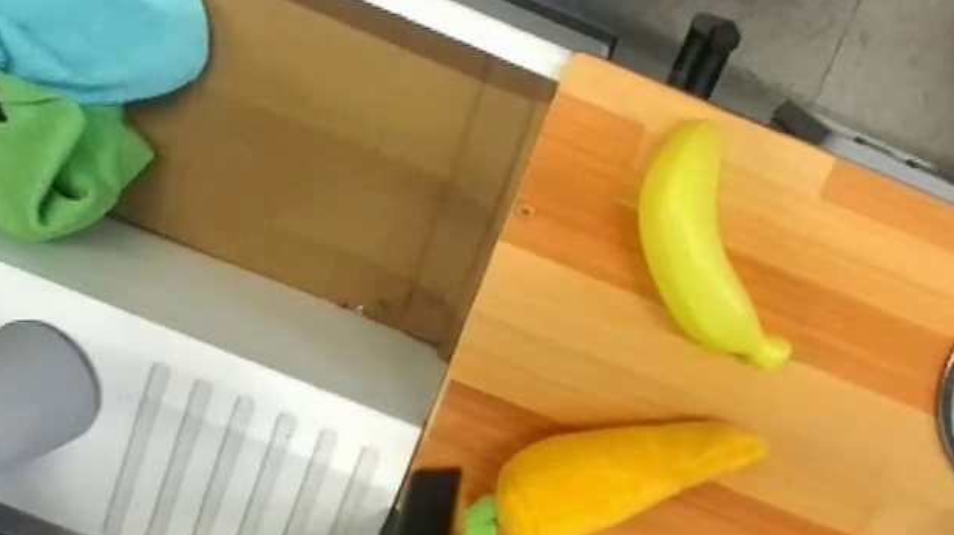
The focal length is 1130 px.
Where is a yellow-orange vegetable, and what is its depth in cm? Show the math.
Position in the image: (581, 481)
Endpoints: (577, 433), (619, 522)
Size in pixels = sqrt((619 - 577)**2 + (522 - 433)**2) = 98 px
Actual size ~ 3.9 cm
Distance = focal length * actual size / size in pixels = 1130 * 3.9 / 98 = 45.0 cm
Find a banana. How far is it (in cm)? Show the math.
Position in the image: (698, 284)
Endpoints: (664, 142), (734, 354)
Size in pixels = sqrt((734 - 664)**2 + (354 - 142)**2) = 223 px
Actual size ~ 8.4 cm
Distance = focal length * actual size / size in pixels = 1130 * 8.4 / 223 = 42.6 cm
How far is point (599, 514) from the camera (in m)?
0.439
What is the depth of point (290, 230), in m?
0.535
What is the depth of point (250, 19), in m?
0.503
